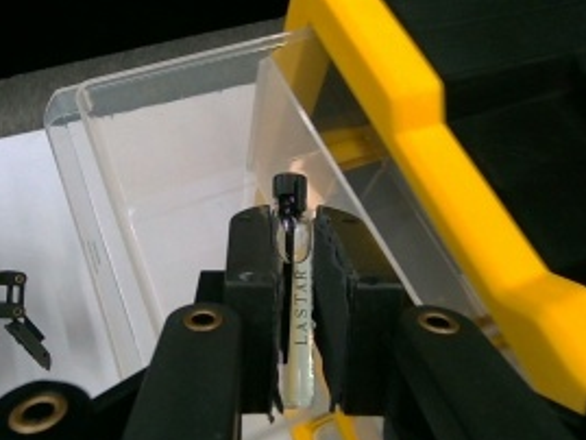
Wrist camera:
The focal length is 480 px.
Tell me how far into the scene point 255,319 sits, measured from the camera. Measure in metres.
0.075 metres
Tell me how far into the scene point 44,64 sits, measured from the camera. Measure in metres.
1.009 metres
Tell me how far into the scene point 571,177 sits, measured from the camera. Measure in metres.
0.145 metres
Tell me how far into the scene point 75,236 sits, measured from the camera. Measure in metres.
0.423 metres
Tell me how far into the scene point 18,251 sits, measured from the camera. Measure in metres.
0.405 metres
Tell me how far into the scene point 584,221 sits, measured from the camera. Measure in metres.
0.137 metres
